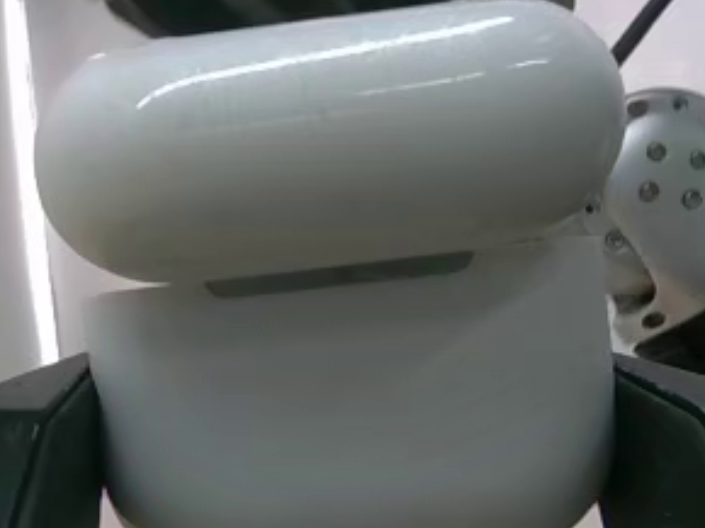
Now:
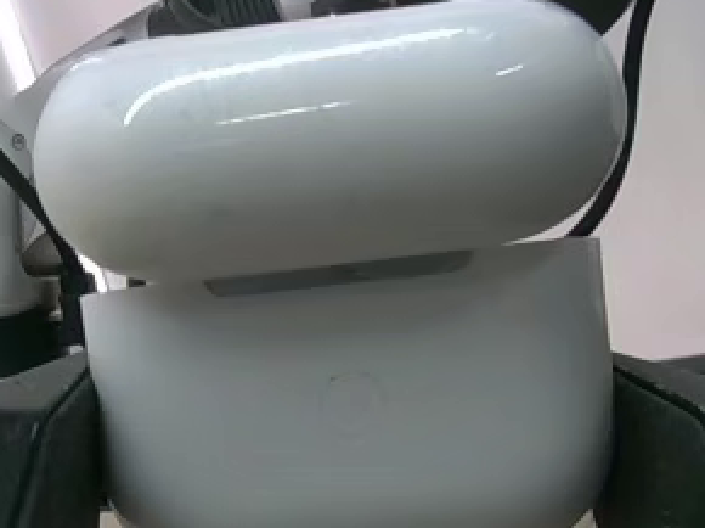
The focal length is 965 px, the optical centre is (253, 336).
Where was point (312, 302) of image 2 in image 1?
moved
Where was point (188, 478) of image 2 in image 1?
moved
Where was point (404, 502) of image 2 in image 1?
moved
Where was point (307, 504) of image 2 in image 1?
moved
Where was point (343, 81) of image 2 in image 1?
moved
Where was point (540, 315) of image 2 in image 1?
moved
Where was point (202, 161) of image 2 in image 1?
moved
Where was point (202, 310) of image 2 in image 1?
moved
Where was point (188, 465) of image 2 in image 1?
moved
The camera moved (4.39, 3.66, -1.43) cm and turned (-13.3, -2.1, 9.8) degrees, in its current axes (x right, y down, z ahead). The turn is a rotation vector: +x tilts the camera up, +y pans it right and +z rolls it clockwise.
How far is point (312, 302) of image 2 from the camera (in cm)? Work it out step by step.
Match in image 1: it moved, so can't triangulate
Depth by eye ≈ 8.8 cm
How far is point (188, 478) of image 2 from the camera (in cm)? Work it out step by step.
Match in image 1: it moved, so can't triangulate
Depth by eye ≈ 9.1 cm
